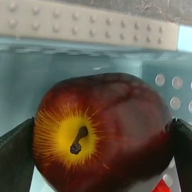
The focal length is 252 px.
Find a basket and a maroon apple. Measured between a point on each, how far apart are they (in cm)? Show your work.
Basket: pixel (69, 19), depth ≈ 7.8 cm
Maroon apple: pixel (108, 122), depth ≈ 10.9 cm
Difference in the image plane ≈ 3.7 cm
Depth difference = 10.9 - 7.8 = 3.1 cm
Total distance = √(difference in the image plane² + depth difference²) = √(3.7² + 3.1²) = 4.8 cm
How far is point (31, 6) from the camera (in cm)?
7.1
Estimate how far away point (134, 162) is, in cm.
10.8
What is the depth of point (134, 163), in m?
0.108
